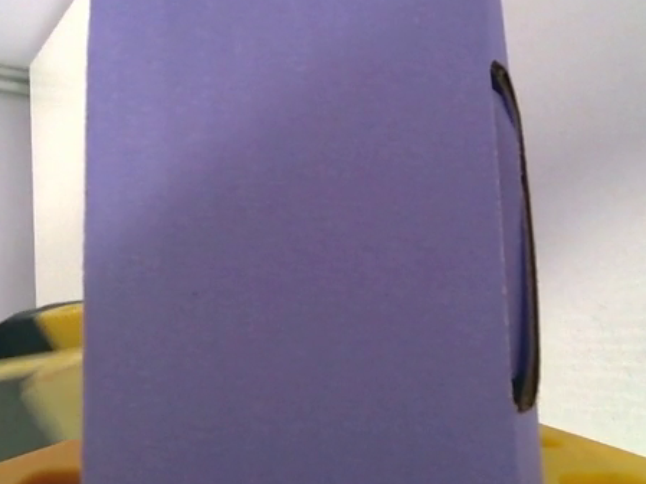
Please compute the straight-line distance between the spot at column 602, row 12 and the spot at column 589, row 10. Use cm. Just the number.
0.5

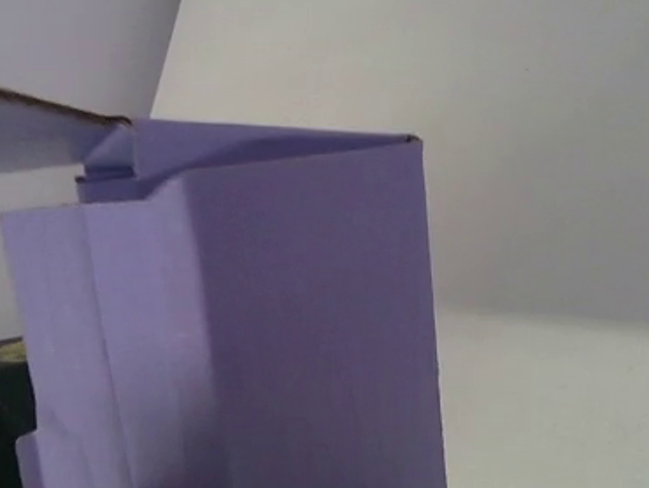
Please compute the straight-line distance between the spot at column 262, row 178 and the spot at column 639, row 97. Use cm. Just the number.
25.2

